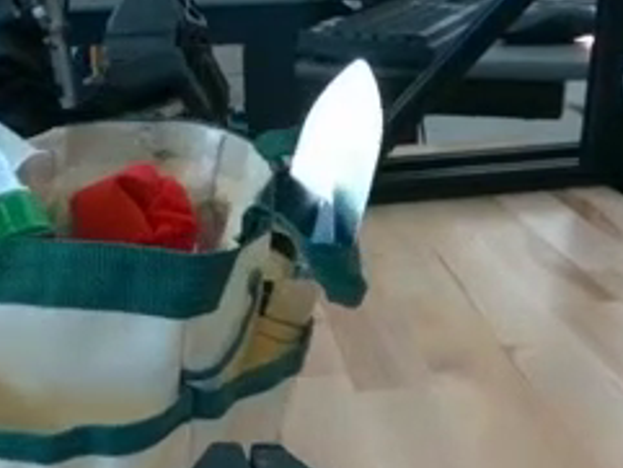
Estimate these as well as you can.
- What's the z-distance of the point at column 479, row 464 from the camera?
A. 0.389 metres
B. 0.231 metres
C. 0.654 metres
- A. 0.389 metres
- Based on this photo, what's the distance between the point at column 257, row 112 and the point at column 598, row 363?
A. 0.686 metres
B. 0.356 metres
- A. 0.686 metres
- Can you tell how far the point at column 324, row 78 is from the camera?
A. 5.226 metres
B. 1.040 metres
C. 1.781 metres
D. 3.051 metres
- B. 1.040 metres
